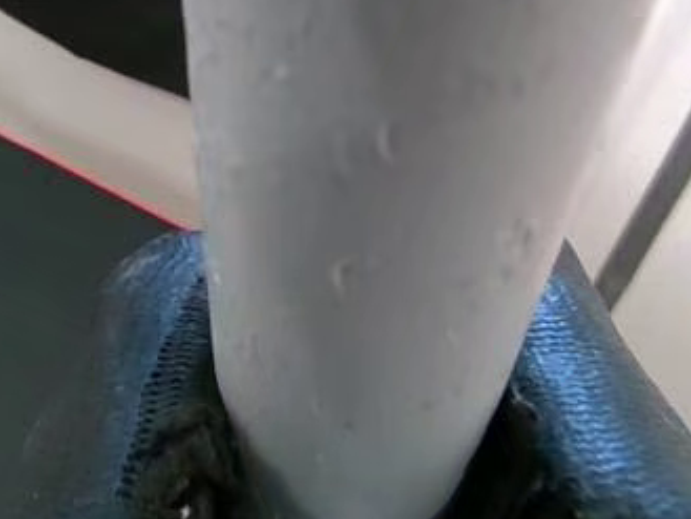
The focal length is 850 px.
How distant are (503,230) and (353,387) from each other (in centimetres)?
1.5

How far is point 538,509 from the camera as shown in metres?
0.065

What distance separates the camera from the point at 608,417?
65 millimetres

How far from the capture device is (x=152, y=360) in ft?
0.214

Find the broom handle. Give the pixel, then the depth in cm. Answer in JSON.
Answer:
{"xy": [435, 101], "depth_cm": 5.5}

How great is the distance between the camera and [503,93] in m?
0.055

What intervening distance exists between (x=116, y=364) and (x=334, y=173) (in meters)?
0.023

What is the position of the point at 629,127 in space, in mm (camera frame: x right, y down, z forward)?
(208, -99, 656)

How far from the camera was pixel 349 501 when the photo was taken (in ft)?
0.221

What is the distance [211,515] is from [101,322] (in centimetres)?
1.8

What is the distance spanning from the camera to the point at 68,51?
744mm

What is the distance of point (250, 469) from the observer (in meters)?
0.068

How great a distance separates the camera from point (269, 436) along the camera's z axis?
0.064 metres

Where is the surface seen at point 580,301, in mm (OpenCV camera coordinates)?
(19, 3, 74)
